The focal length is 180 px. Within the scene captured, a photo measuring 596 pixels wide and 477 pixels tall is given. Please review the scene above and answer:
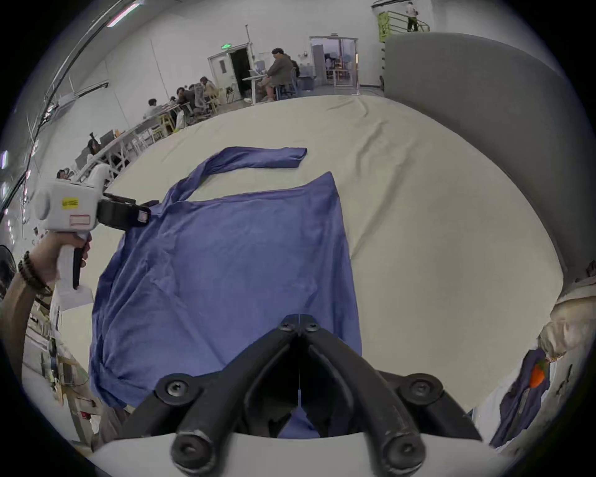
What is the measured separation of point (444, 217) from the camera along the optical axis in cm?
22.4

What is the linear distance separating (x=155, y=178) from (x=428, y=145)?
2.943 feet

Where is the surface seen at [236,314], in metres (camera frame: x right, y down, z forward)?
(-0.069, 0.085, 0.179)

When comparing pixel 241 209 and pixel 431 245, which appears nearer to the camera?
pixel 431 245

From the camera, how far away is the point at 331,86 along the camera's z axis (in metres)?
4.690

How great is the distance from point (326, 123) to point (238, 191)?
1.354ft

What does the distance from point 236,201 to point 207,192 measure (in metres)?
0.104

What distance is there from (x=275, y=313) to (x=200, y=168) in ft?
1.234

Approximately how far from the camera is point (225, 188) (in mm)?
335

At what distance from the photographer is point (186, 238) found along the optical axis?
0.257 meters

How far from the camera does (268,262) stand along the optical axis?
21.3cm

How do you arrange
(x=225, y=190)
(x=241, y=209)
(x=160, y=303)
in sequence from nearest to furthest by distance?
1. (x=160, y=303)
2. (x=241, y=209)
3. (x=225, y=190)

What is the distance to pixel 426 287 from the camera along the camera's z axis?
17.0 centimetres

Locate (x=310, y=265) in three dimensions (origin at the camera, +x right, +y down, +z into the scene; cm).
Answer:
(1.5, 3.1, 20.4)

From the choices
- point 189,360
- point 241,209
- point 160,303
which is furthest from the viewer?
point 241,209

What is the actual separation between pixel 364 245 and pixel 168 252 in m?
0.304

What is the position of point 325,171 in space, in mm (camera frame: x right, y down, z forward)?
(54, -129, 323)

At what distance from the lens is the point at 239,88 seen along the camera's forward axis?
15.207 ft

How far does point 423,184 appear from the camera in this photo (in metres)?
0.276

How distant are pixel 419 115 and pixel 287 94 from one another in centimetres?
425.7

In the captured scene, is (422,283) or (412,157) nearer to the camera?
(422,283)

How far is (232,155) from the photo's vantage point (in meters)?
0.381

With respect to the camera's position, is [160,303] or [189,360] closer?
[189,360]
